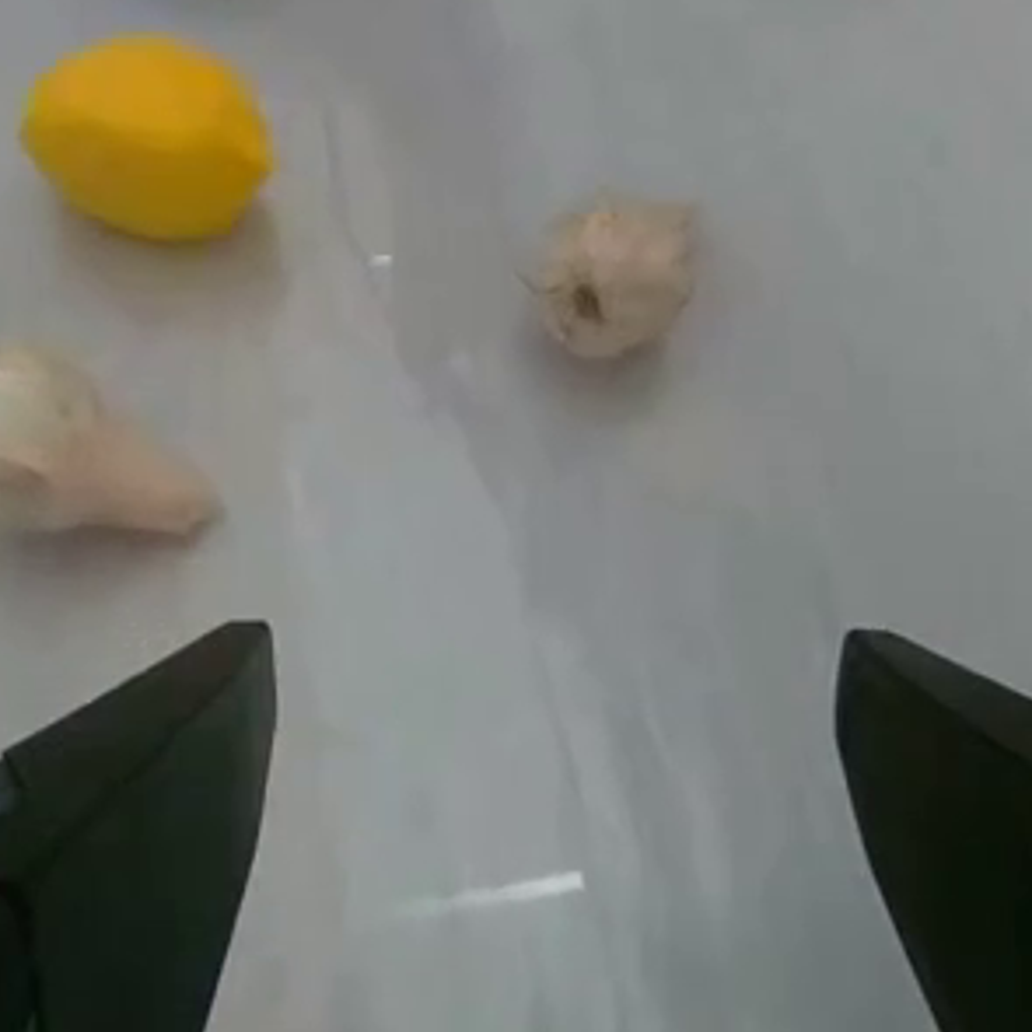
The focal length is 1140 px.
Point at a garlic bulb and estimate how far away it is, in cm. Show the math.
Position in the image: (47, 467)
Edges: (9, 528), (110, 411)
Size in pixels = sqrt((110 - 9)^2 + (528 - 411)^2) = 155 px
Physical size ≈ 3.4 cm
Depth = focal length * physical size / size in pixels = 1140 * 3.4 / 155 = 25.0 cm
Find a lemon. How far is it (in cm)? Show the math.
Position in the image: (141, 131)
Edges: (39, 80), (255, 188)
Size in pixels = sqrt((255 - 39)^2 + (188 - 80)^2) = 241 px
Physical size ≈ 6.1 cm
Depth = focal length * physical size / size in pixels = 1140 * 6.1 / 241 = 28.9 cm
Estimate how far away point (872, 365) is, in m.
0.31
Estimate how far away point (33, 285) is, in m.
0.31
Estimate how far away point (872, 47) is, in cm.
37.5
